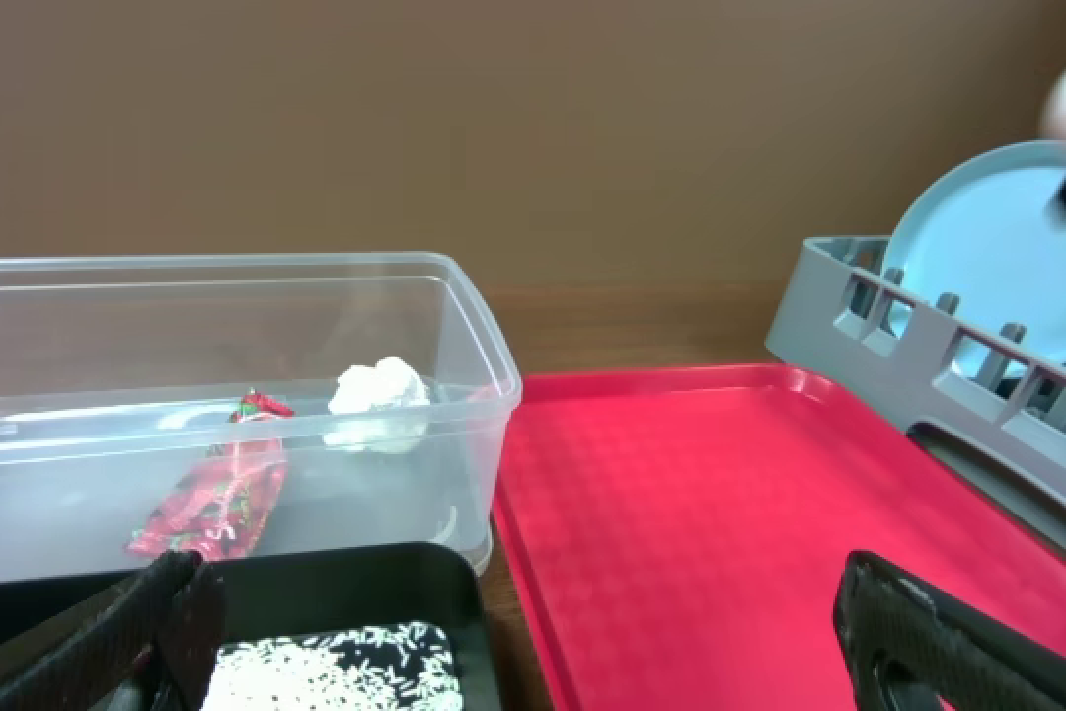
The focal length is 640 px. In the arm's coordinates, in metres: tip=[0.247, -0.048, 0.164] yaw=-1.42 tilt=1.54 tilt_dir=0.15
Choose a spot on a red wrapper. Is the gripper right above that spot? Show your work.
Red wrapper: pixel (206, 520)
Where the gripper would land: below the image
Gap right in the image ≈ -0.119 m
Gap up in the image ≈ 0.125 m
Image right, in the arm's axes = (cos(yaw), sin(yaw)) = (cos(-1.42), sin(-1.42)) = (0.150, -0.989)
Image up, in the arm's axes = (-sin(yaw), cos(yaw)) = (0.989, 0.150)
Move = gap right × image right + gap up × image up = -0.119 × (0.150, -0.989) + 0.125 × (0.989, 0.150) = (0.106, 0.136) m
Target = tip + move = (0.247, -0.048) + (0.106, 0.136) = (0.353, 0.088) m
Length of the move = √(0.106² + 0.136²) = 0.172 m
Lined up (within 0.02 m)? 0.172 ≥ 0.02, so no
